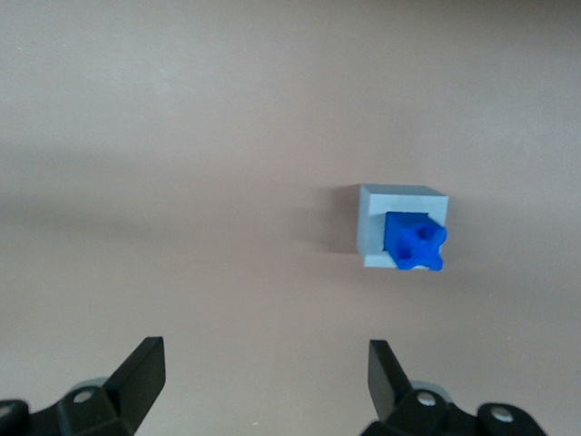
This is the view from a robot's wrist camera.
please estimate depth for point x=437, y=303 52.2 centimeters
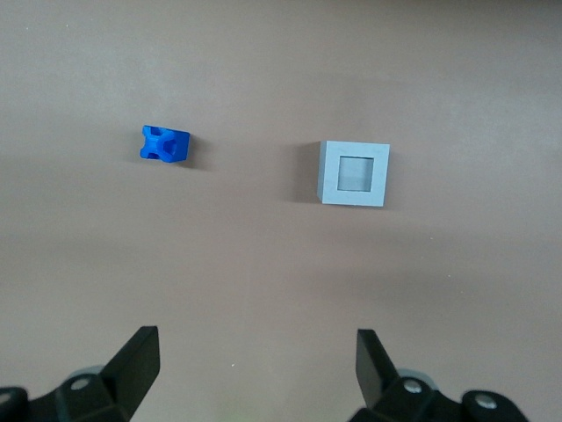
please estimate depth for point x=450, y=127 55.5 centimeters
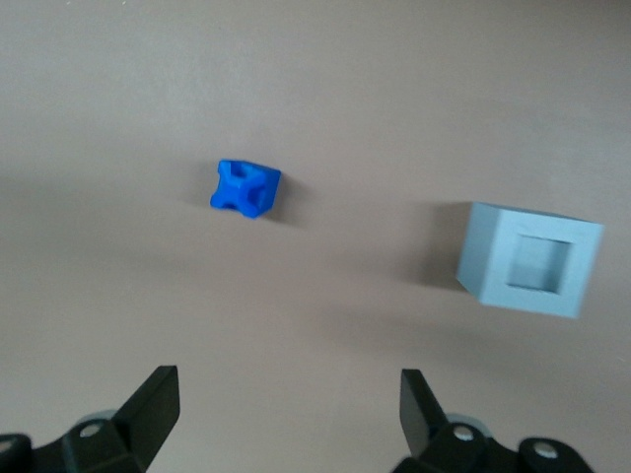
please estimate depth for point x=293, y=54 39.5 centimeters
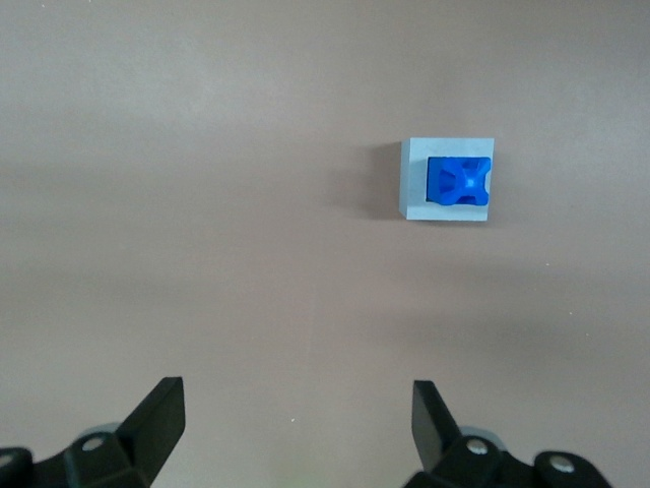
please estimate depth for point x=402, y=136 50.0 centimeters
